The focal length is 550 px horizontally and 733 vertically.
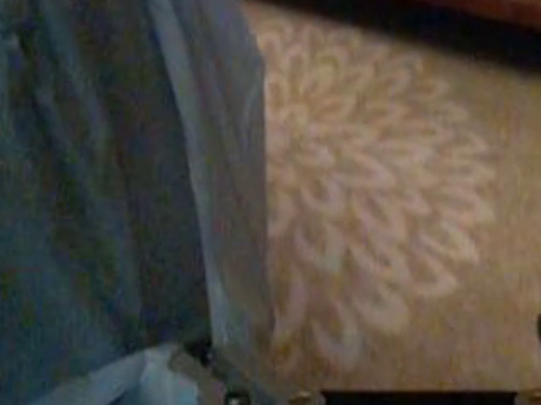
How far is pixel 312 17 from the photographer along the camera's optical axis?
2.455 ft

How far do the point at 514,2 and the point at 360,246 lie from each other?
0.878ft

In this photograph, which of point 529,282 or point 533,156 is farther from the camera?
point 533,156

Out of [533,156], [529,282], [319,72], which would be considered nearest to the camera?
[529,282]

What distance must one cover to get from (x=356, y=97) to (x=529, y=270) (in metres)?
0.257

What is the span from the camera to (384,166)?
0.544 m

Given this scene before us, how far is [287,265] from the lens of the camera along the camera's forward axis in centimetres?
47.2

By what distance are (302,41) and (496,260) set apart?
357 mm

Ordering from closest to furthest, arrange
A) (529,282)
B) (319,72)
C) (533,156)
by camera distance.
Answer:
(529,282)
(533,156)
(319,72)

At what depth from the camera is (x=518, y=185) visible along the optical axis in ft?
1.685

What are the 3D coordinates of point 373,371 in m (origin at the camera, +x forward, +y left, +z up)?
(0.400, -0.075, -0.092)

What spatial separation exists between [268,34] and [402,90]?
0.197 meters

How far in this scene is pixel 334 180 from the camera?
536 millimetres

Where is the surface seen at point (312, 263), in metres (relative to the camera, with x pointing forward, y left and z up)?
(0.471, -0.037, -0.038)

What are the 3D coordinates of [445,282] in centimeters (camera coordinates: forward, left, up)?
(44.6, -14.5, -5.0)

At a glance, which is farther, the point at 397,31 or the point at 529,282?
the point at 397,31

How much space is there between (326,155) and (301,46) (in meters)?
0.182

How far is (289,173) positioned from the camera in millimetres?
544

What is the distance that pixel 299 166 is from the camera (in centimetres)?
55.1

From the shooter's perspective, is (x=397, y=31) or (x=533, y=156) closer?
(x=533, y=156)

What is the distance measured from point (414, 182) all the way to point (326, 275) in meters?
0.128

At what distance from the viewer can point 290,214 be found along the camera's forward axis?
510 mm

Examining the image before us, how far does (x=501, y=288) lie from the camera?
435mm
